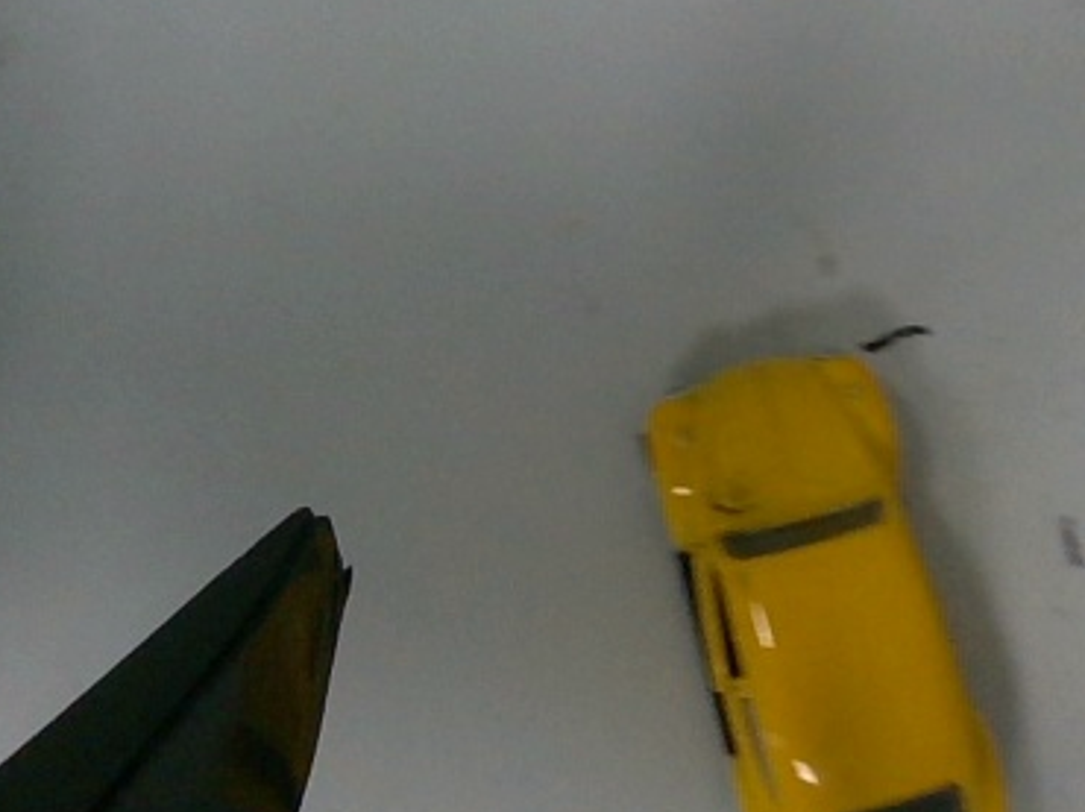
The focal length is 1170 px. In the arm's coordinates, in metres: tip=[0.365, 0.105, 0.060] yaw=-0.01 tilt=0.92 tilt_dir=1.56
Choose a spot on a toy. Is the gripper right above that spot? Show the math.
Toy: pixel (819, 640)
Going straight down, the gripper lands at: (704, 633)
Offset right in the image ≈ 0.018 m
Offset up in the image ≈ -0.002 m
Image right, in the arm's axes = (cos(yaw), sin(yaw)) = (cos(-0.01), sin(-0.01)) = (1.000, -0.010)
Image up, in the arm's axes = (-sin(yaw), cos(yaw)) = (0.010, 1.000)
Move = offset right × image right + offset up × image up = 0.018 × (1.000, -0.010) + (-0.002) × (0.010, 1.000) = (0.018, -0.002) m
Target = tip + move = (0.365, 0.105) + (0.018, -0.002) = (0.383, 0.103) m
Distance to move = √(0.018² + (-0.002)²) = 0.018 m
Lined up (within 0.02 m)? 0.018 < 0.02, so yes
